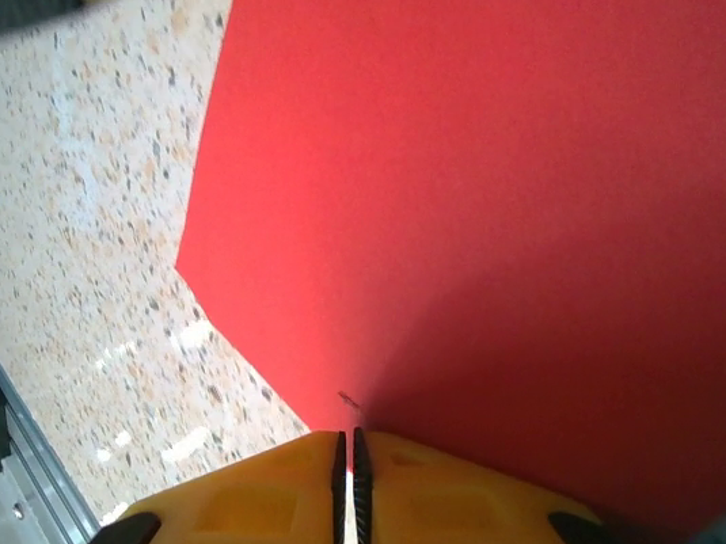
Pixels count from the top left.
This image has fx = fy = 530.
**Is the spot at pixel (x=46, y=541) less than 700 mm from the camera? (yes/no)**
Yes.

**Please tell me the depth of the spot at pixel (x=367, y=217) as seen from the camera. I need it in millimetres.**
82 mm.

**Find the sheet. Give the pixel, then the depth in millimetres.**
(x=491, y=174), 67 mm

